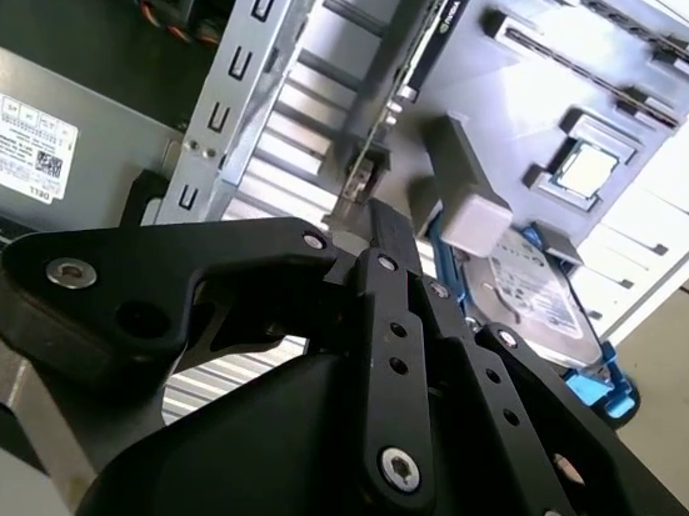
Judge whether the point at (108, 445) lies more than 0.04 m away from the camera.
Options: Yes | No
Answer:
Yes
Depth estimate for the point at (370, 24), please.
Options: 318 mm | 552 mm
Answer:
318 mm
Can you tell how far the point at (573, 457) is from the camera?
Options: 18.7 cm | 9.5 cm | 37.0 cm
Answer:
9.5 cm
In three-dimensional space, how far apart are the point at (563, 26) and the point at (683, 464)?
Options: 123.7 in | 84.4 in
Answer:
84.4 in
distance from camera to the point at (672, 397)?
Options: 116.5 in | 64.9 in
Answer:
64.9 in
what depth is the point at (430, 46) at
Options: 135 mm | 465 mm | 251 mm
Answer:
251 mm
